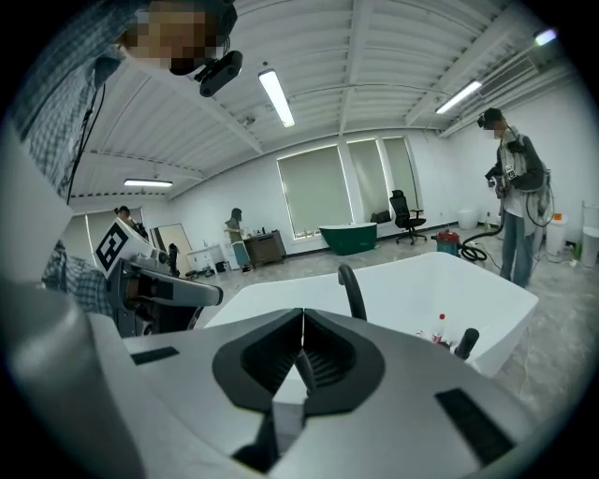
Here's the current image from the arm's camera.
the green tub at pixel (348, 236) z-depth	2.74 m
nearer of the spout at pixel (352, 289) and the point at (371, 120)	The spout at pixel (352, 289)
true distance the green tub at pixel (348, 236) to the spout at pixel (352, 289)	2.66 m
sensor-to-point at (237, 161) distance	3.12 m
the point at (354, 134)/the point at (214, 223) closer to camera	The point at (354, 134)
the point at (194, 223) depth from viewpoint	3.80 m
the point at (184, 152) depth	2.14 m
